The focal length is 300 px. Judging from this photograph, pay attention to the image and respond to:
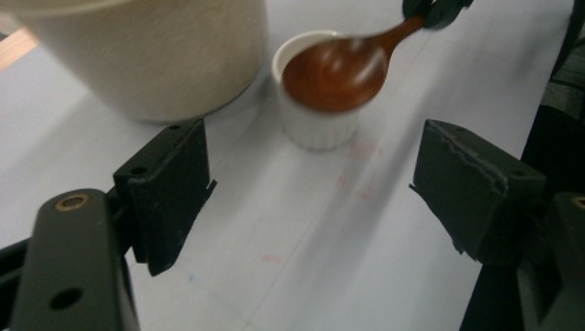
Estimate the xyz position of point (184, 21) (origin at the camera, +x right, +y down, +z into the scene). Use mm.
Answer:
(-67, -89, 183)

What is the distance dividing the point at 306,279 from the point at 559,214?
15.5 centimetres

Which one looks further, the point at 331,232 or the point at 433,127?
the point at 331,232

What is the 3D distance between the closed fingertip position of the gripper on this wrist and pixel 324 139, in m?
0.12

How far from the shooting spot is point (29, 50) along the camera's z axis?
35.3cm

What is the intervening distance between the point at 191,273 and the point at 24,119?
0.814 ft

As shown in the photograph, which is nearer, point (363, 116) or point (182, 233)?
point (182, 233)

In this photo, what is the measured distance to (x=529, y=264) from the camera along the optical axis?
0.07 metres

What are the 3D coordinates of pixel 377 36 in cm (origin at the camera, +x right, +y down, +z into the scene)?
(4.6, -7.0, 16.2)

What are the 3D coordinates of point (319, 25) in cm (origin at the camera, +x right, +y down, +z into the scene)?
(2.9, -15.2, 32.3)

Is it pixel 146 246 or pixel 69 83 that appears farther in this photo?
pixel 69 83

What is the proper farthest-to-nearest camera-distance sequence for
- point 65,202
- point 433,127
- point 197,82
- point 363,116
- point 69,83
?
point 69,83, point 363,116, point 197,82, point 433,127, point 65,202

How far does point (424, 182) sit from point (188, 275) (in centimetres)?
17.1

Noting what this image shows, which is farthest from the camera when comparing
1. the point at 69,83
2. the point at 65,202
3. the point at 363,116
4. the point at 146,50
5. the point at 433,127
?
the point at 69,83

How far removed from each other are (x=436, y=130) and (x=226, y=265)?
16.5 cm

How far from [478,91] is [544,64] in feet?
0.23

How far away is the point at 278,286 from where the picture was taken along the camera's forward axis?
198mm

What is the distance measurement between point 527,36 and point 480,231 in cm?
31.0

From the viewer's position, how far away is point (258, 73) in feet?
0.97

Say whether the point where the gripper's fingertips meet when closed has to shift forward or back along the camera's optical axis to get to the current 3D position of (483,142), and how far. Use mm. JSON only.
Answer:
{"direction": "back", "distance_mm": 17}

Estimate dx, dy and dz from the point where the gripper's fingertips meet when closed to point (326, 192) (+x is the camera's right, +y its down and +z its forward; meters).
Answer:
(0.021, 0.025, 0.120)

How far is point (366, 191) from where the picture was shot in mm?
225

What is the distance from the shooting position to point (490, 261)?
81 millimetres

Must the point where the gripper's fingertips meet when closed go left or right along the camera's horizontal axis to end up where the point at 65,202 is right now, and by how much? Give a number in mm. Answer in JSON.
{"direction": "left", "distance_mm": 61}

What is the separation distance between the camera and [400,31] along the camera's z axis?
0.559 feet

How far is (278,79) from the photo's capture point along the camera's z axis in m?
0.20

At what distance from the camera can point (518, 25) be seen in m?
0.30
